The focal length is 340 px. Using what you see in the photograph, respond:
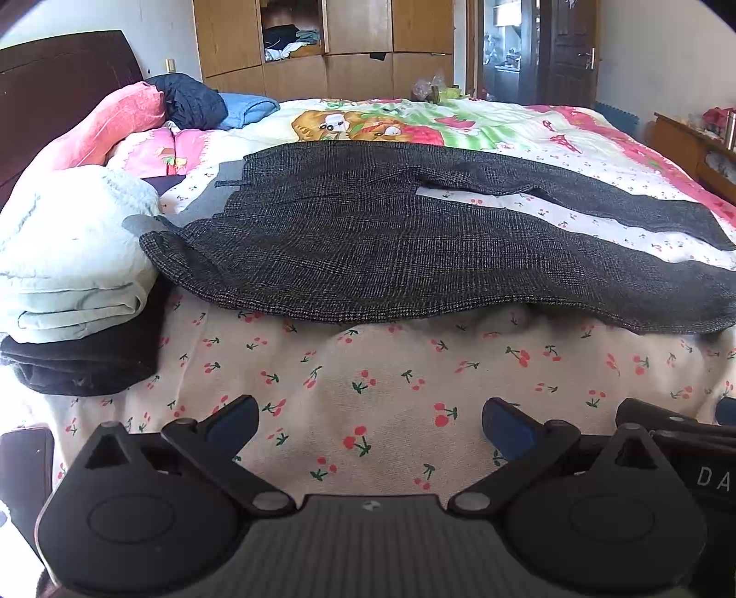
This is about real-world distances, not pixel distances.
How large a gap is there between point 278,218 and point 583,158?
22.85 inches

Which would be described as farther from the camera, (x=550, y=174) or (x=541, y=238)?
(x=550, y=174)

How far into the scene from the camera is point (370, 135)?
0.61m

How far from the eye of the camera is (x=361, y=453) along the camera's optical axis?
0.15 meters

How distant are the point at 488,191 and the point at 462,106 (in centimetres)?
76.4

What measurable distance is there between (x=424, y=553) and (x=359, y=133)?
711mm

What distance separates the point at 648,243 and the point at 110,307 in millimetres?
567

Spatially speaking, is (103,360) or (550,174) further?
(550,174)

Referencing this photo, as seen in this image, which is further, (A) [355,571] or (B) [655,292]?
(B) [655,292]

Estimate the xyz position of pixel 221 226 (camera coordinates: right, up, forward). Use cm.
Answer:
(-14.9, 9.3, 31.1)

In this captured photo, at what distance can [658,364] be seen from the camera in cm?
17.1

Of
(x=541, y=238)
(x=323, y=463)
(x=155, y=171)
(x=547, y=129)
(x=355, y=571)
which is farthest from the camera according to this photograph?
(x=547, y=129)

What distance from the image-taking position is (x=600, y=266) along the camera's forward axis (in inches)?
11.03

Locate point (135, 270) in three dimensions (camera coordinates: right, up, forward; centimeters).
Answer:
(-16.9, 3.5, 20.1)

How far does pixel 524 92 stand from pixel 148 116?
3.39 m

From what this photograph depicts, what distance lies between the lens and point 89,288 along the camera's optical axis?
6.95 inches

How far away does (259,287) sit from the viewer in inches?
9.64

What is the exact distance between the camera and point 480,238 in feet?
0.90

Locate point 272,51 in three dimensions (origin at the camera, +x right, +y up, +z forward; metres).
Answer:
(-0.658, 1.767, 1.682)

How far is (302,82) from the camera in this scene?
1.77 meters

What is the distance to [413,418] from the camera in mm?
167

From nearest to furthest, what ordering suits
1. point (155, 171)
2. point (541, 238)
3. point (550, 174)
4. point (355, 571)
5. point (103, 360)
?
point (355, 571), point (103, 360), point (541, 238), point (550, 174), point (155, 171)

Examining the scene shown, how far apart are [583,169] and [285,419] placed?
0.63m
